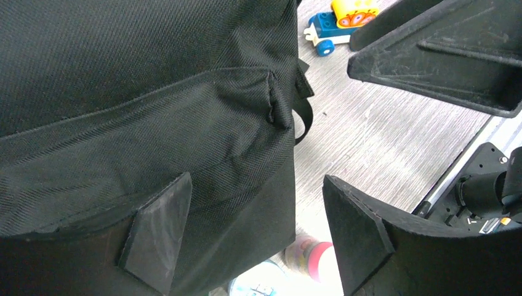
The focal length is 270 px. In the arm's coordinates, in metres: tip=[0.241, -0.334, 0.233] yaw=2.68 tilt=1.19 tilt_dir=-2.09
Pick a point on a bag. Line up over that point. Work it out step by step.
Bag: at (152, 87)
Where the gripper would land: (254, 182)
Gap right in the picture ≈ -0.058 m
Gap up in the picture ≈ 0.046 m
Picture right, in the arm's axes = (cos(yaw), sin(yaw)) = (cos(2.68), sin(2.68)) = (-0.895, 0.445)
Picture up, in the arm's axes = (-sin(yaw), cos(yaw)) = (-0.445, -0.895)
Move = gap right × picture right + gap up × picture up = -0.058 × (-0.895, 0.445) + 0.046 × (-0.445, -0.895) = (0.031, -0.067) m
Goal = tip + move = (0.241, -0.334) + (0.031, -0.067) = (0.272, -0.401) m
Length of the move = √(0.031² + (-0.067)²) = 0.074 m
Lined up already (within 0.02 m)? 0.074 ≥ 0.02, so no
